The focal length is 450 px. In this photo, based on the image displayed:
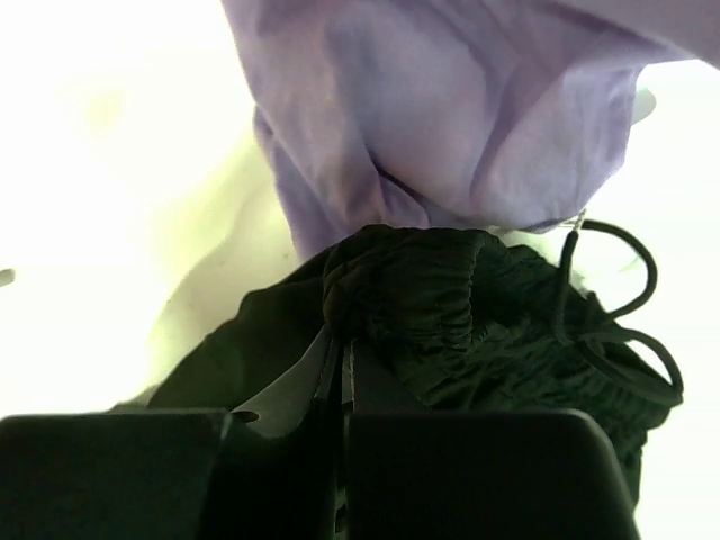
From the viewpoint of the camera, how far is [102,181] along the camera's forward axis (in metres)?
0.307

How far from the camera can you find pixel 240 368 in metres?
0.196

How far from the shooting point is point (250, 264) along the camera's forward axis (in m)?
0.298

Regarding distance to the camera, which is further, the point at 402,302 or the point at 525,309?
the point at 525,309

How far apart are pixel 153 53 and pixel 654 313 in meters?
0.334

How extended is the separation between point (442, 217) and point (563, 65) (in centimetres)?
9.4

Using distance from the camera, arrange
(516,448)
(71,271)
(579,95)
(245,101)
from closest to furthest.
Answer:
(516,448), (579,95), (245,101), (71,271)

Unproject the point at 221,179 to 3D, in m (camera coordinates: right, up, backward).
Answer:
(-0.091, 0.060, -0.286)

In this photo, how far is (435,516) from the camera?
0.095 feet

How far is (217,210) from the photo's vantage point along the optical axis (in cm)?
29.3

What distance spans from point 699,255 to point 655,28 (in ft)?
0.413

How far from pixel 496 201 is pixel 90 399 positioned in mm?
358

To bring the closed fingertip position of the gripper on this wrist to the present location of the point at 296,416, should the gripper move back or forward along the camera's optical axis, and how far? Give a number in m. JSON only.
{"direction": "back", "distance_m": 0.076}

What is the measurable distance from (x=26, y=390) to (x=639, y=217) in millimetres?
484

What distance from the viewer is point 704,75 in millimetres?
211

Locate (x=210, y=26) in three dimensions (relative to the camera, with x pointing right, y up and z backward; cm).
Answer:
(-8.9, 14.6, -26.0)

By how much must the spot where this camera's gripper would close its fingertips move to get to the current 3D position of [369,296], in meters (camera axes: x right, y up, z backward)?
(0.008, 0.012, 0.005)

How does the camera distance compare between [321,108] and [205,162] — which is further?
[205,162]

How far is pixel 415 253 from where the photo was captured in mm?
147

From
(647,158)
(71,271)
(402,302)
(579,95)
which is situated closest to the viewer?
(402,302)

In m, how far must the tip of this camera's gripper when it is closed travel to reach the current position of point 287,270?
0.152

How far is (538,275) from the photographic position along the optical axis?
21.6 centimetres

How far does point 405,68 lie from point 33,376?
0.391 metres

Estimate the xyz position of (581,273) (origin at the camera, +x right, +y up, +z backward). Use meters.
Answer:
(0.123, 0.000, -0.249)

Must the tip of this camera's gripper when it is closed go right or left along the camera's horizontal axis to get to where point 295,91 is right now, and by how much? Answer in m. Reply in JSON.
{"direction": "left", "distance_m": 0.029}

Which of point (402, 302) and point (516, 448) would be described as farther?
point (402, 302)

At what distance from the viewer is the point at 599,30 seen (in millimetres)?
187
